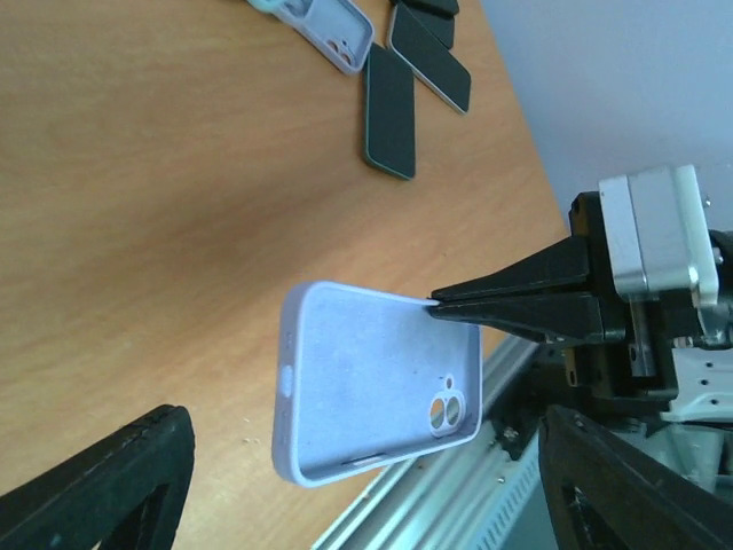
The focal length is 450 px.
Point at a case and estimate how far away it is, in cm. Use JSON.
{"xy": [380, 378], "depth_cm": 20.6}
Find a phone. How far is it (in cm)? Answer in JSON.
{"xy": [410, 40], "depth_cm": 52.2}
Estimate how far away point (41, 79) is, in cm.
27.7
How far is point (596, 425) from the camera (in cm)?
8.1
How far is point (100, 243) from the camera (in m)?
0.282
